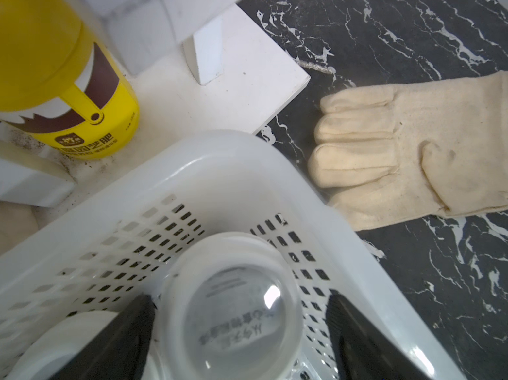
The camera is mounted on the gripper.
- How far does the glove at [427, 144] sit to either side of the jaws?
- 0.182 m right.
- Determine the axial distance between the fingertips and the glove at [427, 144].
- 0.144 m.
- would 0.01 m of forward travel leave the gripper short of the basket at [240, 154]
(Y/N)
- Y.
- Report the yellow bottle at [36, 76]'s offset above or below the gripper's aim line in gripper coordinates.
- 0.084 m up.
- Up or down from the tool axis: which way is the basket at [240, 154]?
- Up.
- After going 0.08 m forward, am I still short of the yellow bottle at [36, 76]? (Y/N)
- N.
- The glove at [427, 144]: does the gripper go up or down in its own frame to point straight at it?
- Up.
